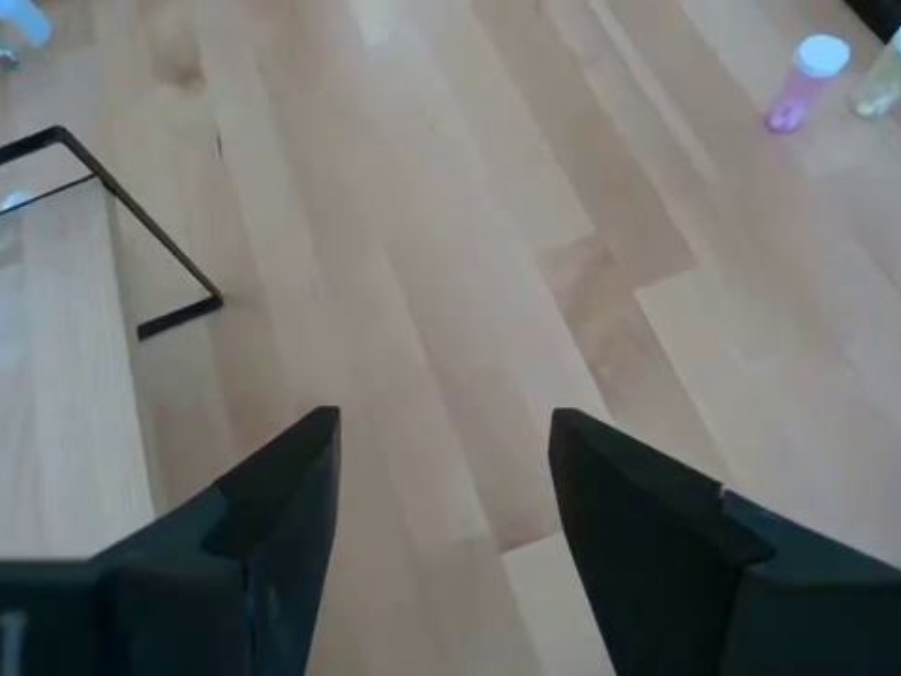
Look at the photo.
how far ahead along the gripper direction is the pink bottle at (821, 57)
(in centimetres)
Answer: approximately 30 cm
Relative to my fingertips, how far to the side is the pink bottle at (821, 57) (centimetres)?
Answer: right by 25 cm
